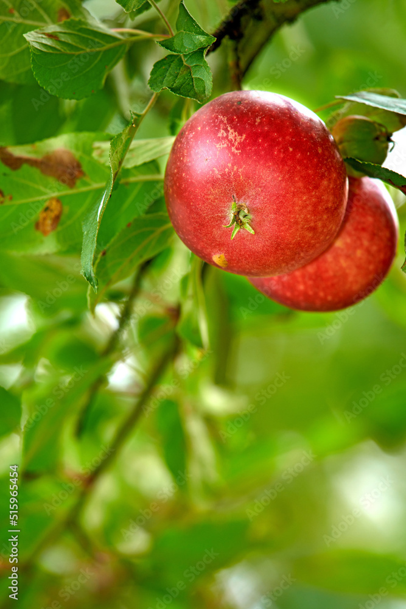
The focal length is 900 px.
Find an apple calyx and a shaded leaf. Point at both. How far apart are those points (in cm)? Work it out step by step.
Apple calyx: pixel (240, 218), depth ≈ 34.7 cm
Shaded leaf: pixel (102, 203), depth ≈ 34.3 cm
Gap across the image ≈ 5.3 cm
Depth gap = 34.7 - 34.3 = 0.4 cm
Distance = √(gap across the image² + depth gap²) = √(5.3² + 0.4²) = 5.3 cm
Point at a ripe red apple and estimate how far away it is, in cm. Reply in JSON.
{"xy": [255, 184], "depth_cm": 34.7}
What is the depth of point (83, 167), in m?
0.42
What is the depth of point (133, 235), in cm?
42.0
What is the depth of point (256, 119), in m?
0.35
